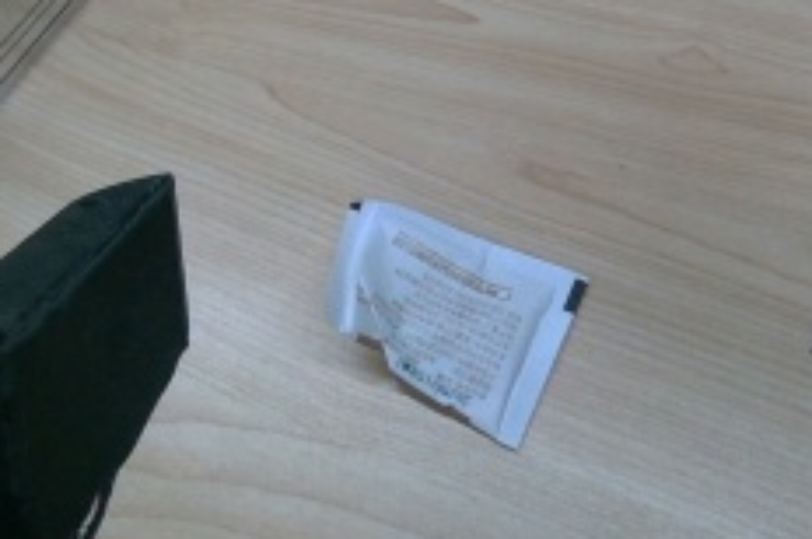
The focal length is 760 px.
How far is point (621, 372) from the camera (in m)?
0.193
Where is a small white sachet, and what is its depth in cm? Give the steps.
Position in the image: (456, 320)
Opposite edges: (333, 272), (555, 366)
Span in pixels = √((555 − 333)² + (366 − 272)²) = 241 px
Real span ≈ 6.2 cm
Distance = focal length × real span ÷ span in pixels = 760 × 6.2 ÷ 241 = 19.6 cm
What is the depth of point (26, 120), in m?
0.258
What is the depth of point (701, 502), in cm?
17.5
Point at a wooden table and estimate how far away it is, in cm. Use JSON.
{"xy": [785, 92], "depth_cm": 23.6}
